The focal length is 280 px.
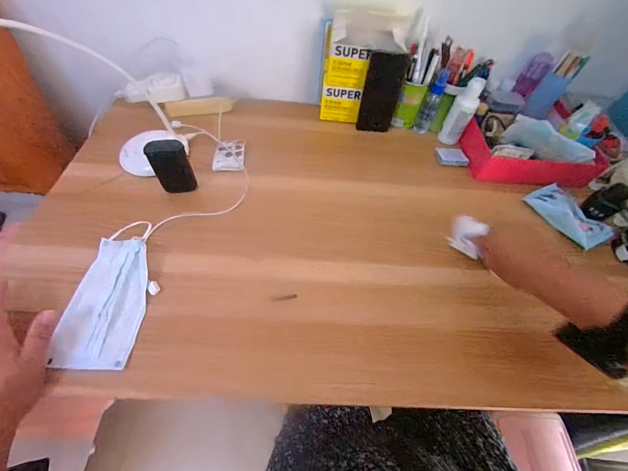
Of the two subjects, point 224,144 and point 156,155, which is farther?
point 224,144

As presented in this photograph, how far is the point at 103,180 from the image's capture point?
1.568 ft

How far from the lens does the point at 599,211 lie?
48.2cm

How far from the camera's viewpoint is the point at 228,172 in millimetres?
524

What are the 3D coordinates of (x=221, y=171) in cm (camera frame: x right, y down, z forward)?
(-16.9, -11.8, 52.2)

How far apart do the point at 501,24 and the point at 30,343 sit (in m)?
0.936

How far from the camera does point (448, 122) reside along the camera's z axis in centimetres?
57.0

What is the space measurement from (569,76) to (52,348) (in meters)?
0.879

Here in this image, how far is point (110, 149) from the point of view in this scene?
50.3cm

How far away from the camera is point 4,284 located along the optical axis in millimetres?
331

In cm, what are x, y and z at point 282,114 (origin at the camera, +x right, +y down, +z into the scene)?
(-6.9, -26.5, 62.3)

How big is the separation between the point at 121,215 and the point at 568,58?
2.650 feet

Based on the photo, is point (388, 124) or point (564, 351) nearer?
point (564, 351)

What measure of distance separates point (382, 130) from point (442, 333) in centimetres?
42.1

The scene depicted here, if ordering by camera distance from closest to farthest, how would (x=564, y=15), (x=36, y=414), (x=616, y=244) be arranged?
1. (x=616, y=244)
2. (x=564, y=15)
3. (x=36, y=414)

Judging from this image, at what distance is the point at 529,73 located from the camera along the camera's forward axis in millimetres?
553

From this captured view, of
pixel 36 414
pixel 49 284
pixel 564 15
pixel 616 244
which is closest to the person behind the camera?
pixel 49 284

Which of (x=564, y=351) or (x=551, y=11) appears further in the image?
(x=551, y=11)

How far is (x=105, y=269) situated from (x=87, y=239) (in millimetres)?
96

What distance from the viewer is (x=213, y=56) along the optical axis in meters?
0.560

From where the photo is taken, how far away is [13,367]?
29.2cm

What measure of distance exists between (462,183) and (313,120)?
337 millimetres

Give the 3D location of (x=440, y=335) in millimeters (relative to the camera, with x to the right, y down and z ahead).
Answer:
(184, 145, 412)
